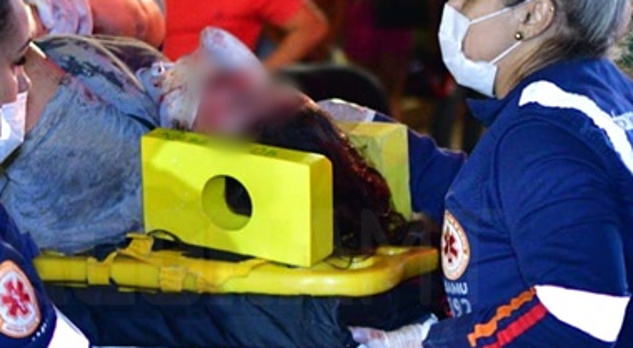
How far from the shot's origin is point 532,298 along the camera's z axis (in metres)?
2.56

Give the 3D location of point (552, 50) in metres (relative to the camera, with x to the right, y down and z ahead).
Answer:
(0.36, -0.19, 2.79)

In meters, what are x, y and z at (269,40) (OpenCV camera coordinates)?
(-0.21, -0.60, 8.06)

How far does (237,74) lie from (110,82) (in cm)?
25

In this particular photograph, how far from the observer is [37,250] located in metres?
3.05

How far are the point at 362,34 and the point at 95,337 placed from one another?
23.3 feet

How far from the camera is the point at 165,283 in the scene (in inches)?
125

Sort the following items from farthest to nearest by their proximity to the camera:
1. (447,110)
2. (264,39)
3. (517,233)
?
(447,110), (264,39), (517,233)

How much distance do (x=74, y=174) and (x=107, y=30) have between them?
93 cm

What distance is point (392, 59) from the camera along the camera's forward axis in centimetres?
1005

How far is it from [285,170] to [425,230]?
0.47 meters

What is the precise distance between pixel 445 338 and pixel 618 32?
0.55 metres

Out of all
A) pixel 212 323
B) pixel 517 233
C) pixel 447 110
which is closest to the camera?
pixel 517 233

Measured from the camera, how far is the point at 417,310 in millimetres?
3235

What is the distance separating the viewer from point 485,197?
8.78ft

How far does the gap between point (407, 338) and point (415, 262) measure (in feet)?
0.56

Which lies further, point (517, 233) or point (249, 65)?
point (249, 65)

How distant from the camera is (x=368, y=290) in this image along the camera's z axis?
3103 mm

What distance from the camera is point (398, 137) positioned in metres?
3.46

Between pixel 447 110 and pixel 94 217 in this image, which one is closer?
pixel 94 217

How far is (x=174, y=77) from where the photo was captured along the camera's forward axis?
357 centimetres

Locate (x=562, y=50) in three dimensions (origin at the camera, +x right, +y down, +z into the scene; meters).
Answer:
(0.38, -0.19, 2.79)
